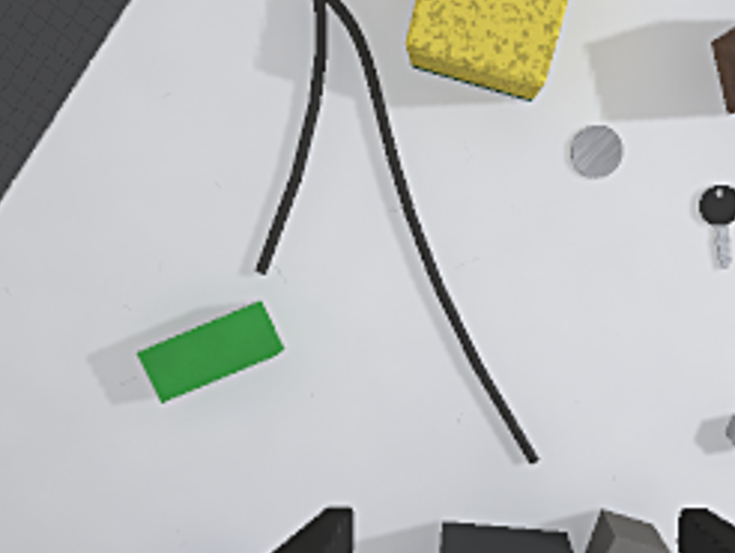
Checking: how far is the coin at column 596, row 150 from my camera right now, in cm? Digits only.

31.2

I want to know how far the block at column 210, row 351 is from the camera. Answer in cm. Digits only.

33.4

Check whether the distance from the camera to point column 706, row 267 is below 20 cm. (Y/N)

N

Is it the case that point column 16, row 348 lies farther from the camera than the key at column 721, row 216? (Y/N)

Y

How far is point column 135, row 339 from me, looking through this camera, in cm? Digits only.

35.6

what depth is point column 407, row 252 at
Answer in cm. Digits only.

33.2

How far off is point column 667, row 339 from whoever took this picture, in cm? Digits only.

31.7

